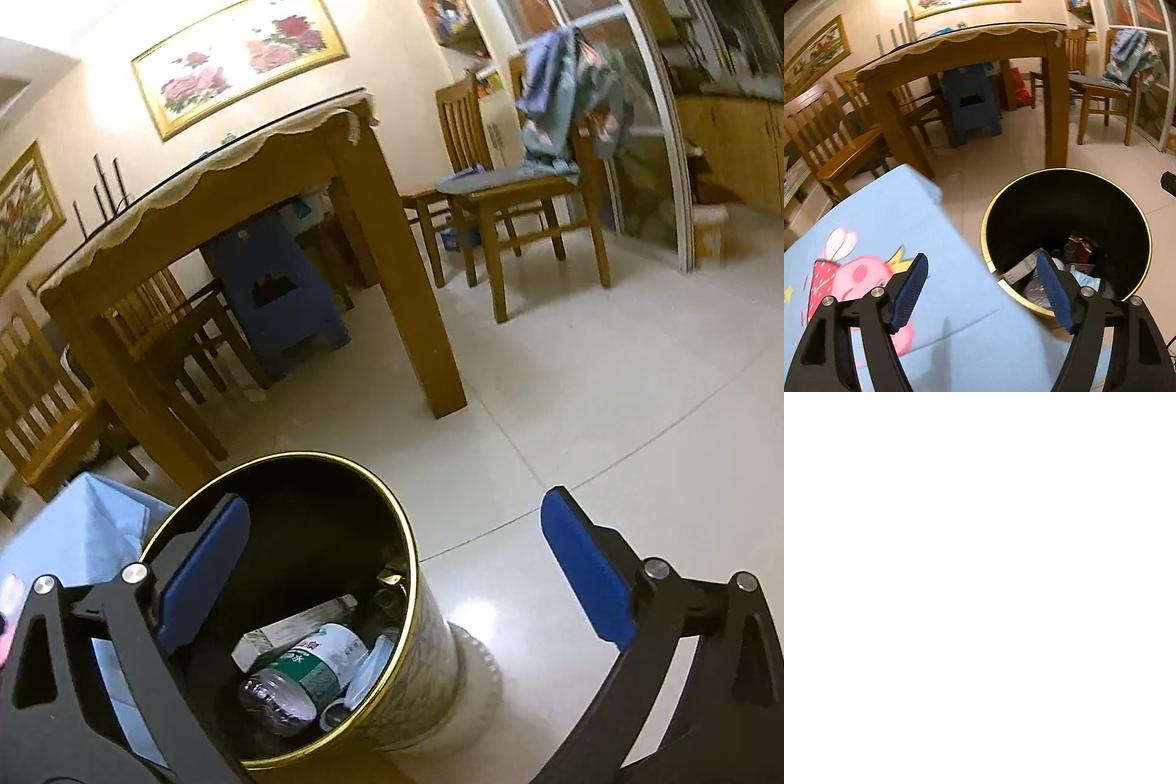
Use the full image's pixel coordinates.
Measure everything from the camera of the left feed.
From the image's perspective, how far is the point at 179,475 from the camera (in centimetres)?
86.6

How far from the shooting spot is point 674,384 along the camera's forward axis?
0.69m

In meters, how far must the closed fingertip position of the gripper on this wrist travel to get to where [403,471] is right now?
0.73

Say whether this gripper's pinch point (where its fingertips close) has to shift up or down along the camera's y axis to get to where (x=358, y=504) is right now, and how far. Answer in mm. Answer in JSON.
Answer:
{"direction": "down", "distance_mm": 52}

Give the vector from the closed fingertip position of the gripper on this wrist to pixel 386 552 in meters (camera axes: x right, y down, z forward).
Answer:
(-0.006, 0.106, 0.177)

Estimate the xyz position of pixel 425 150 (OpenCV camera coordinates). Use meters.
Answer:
(0.196, -1.440, 1.875)

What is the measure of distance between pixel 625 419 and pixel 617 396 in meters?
0.08

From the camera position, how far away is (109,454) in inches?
56.99

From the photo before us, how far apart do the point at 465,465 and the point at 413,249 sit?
47.2 cm

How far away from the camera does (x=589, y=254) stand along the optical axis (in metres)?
1.33

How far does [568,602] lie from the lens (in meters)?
0.48

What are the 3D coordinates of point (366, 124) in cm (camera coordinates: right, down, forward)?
(-4.8, -50.2, 56.6)

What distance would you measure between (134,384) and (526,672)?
1001 mm

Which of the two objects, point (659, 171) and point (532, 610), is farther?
point (659, 171)

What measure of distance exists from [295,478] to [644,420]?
0.73m

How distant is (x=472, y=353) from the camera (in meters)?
1.10

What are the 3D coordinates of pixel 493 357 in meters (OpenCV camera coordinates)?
(0.293, -0.101, 1.055)

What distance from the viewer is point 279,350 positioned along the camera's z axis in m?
1.37

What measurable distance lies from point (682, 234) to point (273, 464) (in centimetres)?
140.2

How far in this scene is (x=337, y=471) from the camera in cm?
26.1

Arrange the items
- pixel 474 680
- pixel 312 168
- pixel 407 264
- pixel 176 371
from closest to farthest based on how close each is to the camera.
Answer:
pixel 474 680 < pixel 312 168 < pixel 407 264 < pixel 176 371

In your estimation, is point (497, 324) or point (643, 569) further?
point (497, 324)

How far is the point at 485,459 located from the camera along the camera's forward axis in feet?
2.58

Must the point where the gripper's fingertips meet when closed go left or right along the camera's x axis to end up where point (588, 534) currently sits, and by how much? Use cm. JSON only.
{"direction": "right", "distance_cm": 4.9}

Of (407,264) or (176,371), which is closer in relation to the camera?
(407,264)

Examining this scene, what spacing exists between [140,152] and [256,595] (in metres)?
2.38

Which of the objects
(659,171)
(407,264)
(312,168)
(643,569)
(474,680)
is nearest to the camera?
(643,569)
